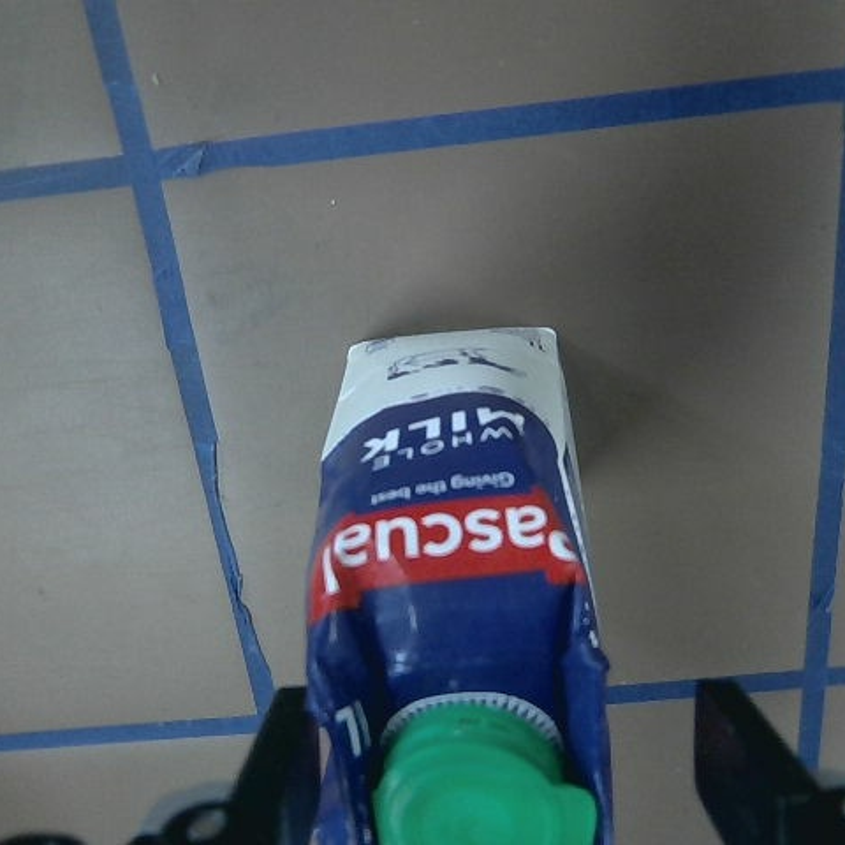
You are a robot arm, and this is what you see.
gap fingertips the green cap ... 3.6 cm
